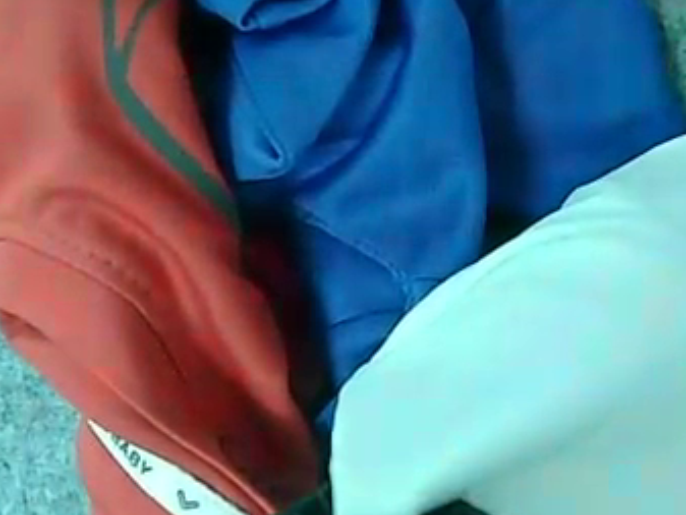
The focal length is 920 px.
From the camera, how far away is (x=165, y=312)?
192 millimetres

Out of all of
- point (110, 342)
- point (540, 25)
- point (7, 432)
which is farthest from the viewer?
point (7, 432)

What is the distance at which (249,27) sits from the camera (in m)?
0.197

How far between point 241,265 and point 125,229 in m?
0.023

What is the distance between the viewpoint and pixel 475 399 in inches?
5.32

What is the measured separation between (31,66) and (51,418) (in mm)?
121

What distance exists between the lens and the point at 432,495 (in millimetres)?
126

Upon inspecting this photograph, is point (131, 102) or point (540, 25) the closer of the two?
point (131, 102)

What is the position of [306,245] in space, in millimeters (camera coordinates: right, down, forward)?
(-8, -3, 215)

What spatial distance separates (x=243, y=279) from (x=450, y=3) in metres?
0.073

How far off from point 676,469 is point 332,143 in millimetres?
97

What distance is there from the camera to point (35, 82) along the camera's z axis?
20.1cm

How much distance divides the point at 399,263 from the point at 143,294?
54 mm

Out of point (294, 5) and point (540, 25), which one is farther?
point (540, 25)

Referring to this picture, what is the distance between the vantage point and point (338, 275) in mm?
211

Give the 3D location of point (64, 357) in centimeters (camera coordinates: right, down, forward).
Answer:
(-5.6, 2.1, 19.3)

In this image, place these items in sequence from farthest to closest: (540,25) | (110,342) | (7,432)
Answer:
(7,432) > (540,25) > (110,342)

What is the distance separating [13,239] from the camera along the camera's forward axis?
0.653 feet

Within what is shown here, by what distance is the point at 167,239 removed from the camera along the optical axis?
188mm

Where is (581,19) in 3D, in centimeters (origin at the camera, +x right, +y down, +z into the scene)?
(5.6, -5.6, 21.7)

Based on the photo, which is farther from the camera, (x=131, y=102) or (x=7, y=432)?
(x=7, y=432)

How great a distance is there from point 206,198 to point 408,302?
0.157 ft

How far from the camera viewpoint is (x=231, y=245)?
7.54 inches
